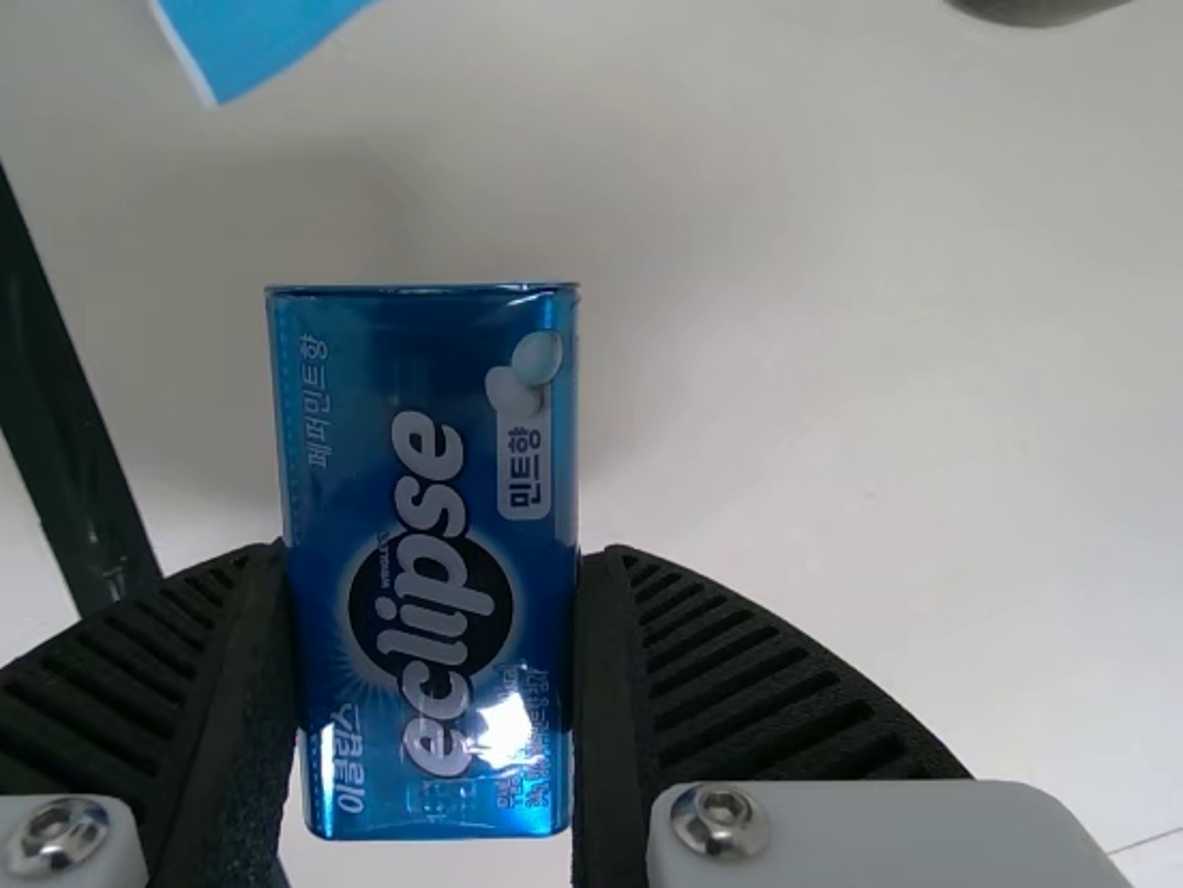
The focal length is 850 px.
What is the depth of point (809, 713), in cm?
8.2
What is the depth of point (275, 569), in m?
0.111
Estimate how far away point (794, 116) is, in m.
0.157
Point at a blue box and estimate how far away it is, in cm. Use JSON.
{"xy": [427, 427], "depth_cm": 10.2}
